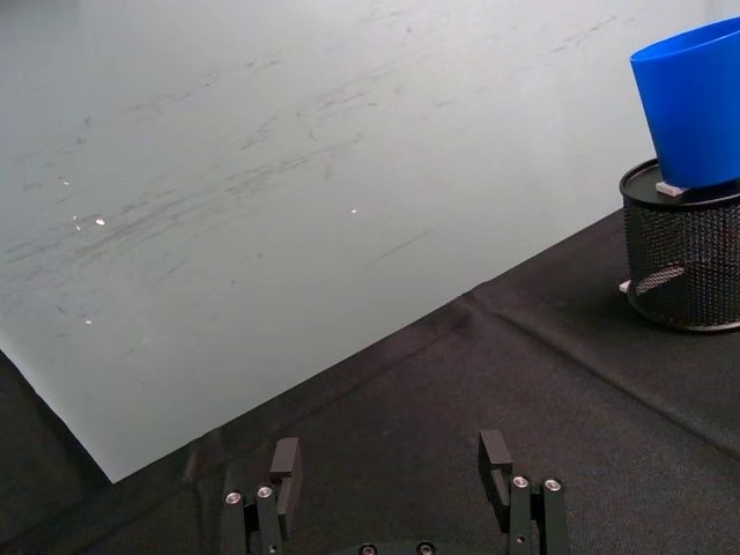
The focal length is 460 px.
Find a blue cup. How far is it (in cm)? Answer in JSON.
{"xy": [693, 110], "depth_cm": 25.1}
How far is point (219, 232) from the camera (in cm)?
65.2
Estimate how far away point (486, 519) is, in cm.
24.9
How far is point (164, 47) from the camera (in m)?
0.57
